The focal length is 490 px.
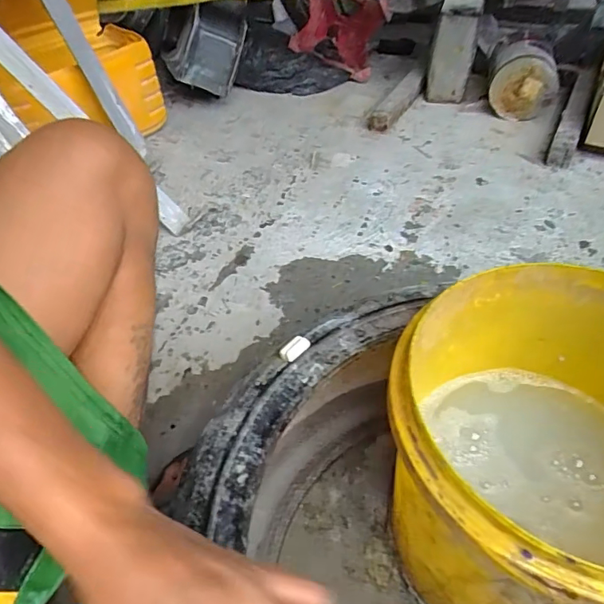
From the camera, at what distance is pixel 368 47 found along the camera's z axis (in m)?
1.743

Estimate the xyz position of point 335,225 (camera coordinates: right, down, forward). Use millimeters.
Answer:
(73, -164, 1050)

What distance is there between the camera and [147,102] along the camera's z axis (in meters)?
1.385

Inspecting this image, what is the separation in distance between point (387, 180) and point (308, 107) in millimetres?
525

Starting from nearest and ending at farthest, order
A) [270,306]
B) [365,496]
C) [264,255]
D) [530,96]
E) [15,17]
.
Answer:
[365,496] < [270,306] < [264,255] < [15,17] < [530,96]

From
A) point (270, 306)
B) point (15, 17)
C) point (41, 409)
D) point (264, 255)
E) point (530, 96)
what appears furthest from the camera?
point (530, 96)

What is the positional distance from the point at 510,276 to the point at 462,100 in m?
1.139

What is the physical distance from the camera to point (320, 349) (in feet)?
1.670

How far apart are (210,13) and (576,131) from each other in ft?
3.510

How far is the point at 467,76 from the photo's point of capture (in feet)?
4.683

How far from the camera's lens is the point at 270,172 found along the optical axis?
1.234 m

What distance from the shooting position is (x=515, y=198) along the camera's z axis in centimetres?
107.8

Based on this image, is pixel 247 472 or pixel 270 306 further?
pixel 270 306

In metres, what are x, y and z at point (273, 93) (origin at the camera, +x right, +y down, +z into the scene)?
(-0.095, -0.697, 1.630)

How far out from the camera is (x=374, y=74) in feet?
5.183

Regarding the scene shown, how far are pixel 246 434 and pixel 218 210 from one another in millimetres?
769

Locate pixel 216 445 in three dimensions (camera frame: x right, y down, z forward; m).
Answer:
(-0.077, 0.129, 0.439)

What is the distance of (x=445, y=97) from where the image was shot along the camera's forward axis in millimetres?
1426

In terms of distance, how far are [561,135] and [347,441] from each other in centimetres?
92.8

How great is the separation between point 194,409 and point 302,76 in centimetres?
122.6

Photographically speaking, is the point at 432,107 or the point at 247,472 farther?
the point at 432,107

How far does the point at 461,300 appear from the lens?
0.470 meters

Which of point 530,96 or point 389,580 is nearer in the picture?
point 389,580
